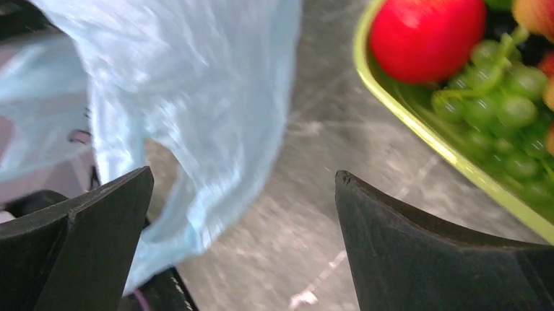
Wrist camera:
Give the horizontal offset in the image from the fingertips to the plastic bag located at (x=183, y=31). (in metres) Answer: left: 0.039 metres
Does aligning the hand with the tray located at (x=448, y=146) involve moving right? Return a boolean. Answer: true
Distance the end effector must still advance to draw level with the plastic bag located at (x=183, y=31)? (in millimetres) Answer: 94 millimetres
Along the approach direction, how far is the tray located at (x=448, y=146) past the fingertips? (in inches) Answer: 1.9 inches
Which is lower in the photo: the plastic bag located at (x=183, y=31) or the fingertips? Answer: the fingertips
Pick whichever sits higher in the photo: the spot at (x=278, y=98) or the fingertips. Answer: the spot at (x=278, y=98)
